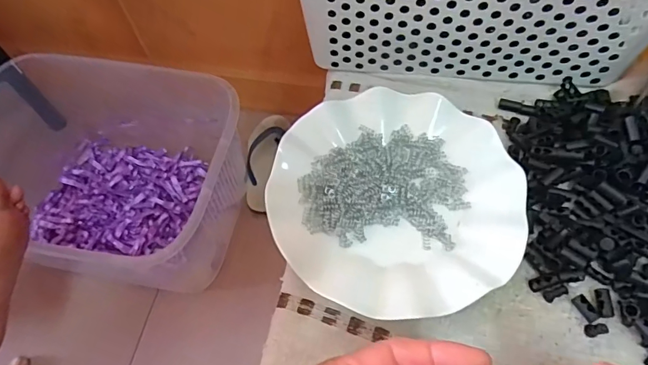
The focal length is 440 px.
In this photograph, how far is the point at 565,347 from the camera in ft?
0.930

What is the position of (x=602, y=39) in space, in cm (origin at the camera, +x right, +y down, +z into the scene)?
(21.3, -10.9, 33.3)

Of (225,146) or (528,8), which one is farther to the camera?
(225,146)

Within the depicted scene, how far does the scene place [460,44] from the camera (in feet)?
1.176

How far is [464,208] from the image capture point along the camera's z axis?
0.328 metres

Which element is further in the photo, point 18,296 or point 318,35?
point 18,296

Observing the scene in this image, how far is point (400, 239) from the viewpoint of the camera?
1.058 feet

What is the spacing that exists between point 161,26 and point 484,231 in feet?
2.523

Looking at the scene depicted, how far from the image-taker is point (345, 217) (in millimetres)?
326

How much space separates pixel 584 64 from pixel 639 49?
3.7 centimetres

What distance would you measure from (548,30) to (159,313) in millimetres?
742

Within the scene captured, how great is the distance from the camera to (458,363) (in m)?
0.211

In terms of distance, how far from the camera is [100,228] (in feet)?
2.737

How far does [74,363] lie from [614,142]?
819 mm

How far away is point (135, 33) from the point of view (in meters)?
0.858

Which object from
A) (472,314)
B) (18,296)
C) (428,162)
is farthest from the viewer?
(18,296)

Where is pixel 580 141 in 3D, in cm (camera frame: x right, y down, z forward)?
(19.5, -3.1, 33.2)

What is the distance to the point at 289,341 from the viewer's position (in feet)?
0.960

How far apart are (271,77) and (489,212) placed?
2.227 ft

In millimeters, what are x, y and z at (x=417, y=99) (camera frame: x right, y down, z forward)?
(79, -70, 368)

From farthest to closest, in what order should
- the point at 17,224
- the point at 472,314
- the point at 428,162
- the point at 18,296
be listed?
the point at 18,296, the point at 17,224, the point at 428,162, the point at 472,314

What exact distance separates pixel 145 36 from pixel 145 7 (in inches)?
2.84

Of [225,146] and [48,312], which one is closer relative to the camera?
[225,146]
